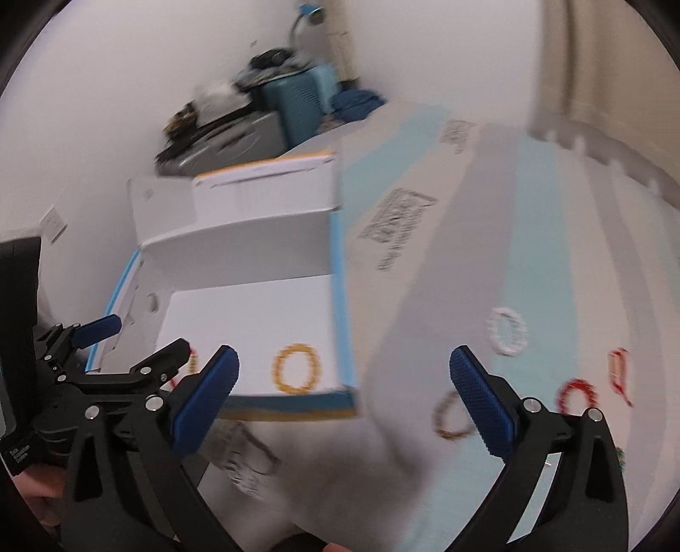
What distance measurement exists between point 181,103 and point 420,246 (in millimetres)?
991

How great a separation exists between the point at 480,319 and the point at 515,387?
0.112m

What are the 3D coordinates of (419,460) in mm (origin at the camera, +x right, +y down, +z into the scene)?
(79, 200, 227)

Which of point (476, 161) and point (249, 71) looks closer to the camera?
point (476, 161)

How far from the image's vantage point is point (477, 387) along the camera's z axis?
81mm

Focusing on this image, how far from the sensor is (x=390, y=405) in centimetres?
27.4

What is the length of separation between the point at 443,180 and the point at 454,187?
1.58 inches

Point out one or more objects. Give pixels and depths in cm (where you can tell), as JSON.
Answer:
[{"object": "mat", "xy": [553, 255], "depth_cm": 40.4}, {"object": "white bracelet", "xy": [506, 330]}]

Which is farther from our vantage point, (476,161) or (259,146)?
(259,146)

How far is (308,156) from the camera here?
522 millimetres

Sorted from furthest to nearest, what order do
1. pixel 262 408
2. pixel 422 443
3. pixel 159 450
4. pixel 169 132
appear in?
1. pixel 169 132
2. pixel 422 443
3. pixel 262 408
4. pixel 159 450

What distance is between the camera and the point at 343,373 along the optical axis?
0.630 feet

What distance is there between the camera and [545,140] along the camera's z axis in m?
0.737

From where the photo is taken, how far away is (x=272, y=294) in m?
0.399

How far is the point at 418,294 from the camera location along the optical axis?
0.376 metres

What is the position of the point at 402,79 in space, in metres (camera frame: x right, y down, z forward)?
(0.250, -0.895, 0.921)

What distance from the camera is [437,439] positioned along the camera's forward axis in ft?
0.784

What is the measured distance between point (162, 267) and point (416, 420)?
1.481 ft
